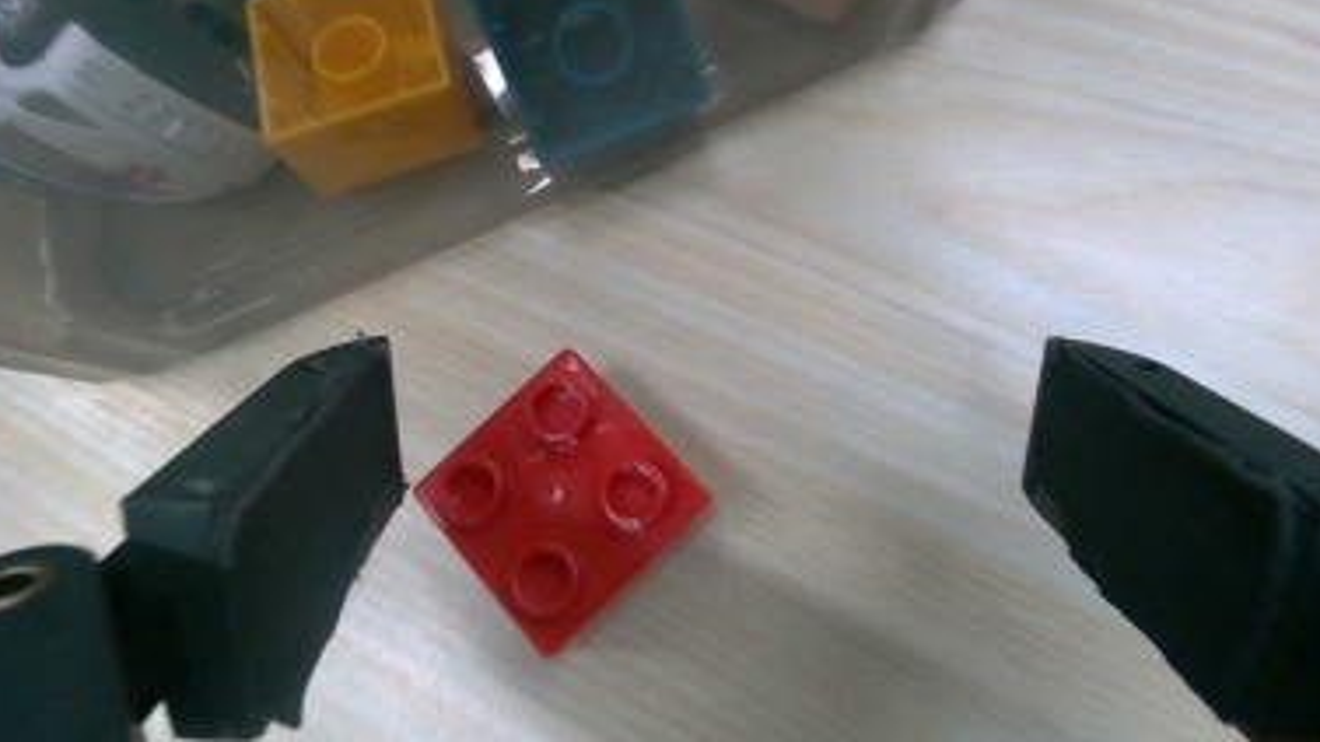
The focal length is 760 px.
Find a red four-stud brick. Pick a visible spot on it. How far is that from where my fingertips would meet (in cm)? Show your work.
Where the fingertips would meet: pixel (705, 380), depth ~ 11.2 cm
Red four-stud brick: pixel (565, 498), depth ~ 10.7 cm
Forward = object depth - fingertip depth = 10.7 - 11.2 = -0.5 cm
Right of the fingertips ~ -2.0 cm
Down from the fingertips ~ 1.6 cm
Straight-line distance = sqrt(forward**2 + right**2 + down**2) = sqrt((-0.5)**2 + (-2.0)**2 + 1.6**2) = 2.6 cm
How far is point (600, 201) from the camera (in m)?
0.143
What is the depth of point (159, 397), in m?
0.142
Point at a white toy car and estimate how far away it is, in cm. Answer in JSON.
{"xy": [61, 61], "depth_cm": 10.8}
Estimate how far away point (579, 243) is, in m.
0.141
